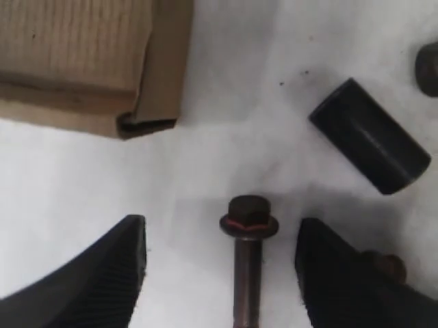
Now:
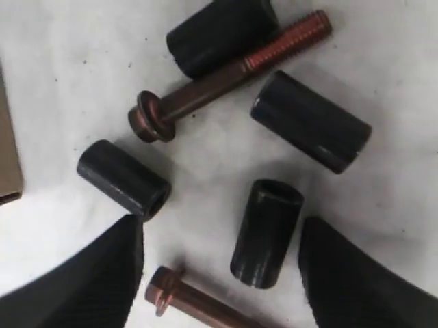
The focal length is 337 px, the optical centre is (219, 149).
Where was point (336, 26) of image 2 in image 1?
out of view
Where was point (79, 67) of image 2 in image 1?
out of view
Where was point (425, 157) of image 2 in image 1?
out of view
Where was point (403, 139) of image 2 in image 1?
out of view
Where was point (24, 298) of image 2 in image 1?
on the gripper
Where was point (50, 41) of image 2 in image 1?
out of view
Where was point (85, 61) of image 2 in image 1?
out of view
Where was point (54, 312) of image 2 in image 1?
on the gripper
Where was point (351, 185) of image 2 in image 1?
out of view
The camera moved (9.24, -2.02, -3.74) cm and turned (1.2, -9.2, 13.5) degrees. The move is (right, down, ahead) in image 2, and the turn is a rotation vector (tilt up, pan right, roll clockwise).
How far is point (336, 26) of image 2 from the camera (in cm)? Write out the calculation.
In image 1: out of view, so can't triangulate
Estimated depth: about 11.3 cm
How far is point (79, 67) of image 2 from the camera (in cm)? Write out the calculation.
In image 1: out of view, so can't triangulate
Estimated depth: about 15.2 cm
